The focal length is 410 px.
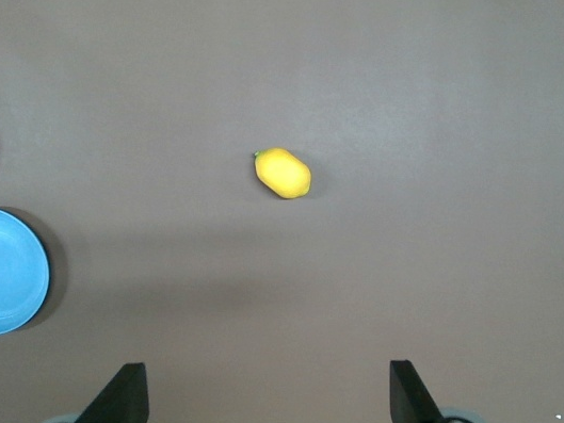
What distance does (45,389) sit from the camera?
677mm

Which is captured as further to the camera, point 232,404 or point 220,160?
point 232,404

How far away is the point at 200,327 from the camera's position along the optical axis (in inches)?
25.94

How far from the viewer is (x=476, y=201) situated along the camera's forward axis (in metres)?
0.624

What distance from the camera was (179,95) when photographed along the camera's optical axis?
2.036ft

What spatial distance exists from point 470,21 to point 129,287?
0.655 m

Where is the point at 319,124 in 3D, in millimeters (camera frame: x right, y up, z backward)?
(56, 131, -620)

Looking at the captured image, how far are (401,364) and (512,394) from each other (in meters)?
0.666

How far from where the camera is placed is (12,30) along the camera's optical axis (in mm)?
617

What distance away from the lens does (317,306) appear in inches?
25.58

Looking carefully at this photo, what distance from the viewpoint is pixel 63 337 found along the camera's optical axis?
2.188 feet

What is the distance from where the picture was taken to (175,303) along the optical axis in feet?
2.151

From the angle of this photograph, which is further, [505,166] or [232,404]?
[232,404]

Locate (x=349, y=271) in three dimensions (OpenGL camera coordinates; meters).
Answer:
(0.105, -0.093, -0.642)

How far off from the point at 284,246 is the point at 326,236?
6.8 centimetres

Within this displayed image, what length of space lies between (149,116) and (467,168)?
19.18 inches

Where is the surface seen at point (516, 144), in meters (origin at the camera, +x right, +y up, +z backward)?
(0.357, 0.102, -0.613)

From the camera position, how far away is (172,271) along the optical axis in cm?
65.0

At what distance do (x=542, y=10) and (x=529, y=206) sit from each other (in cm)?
29.0

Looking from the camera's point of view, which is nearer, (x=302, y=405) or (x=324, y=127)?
(x=324, y=127)

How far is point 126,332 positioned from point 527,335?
0.645 metres
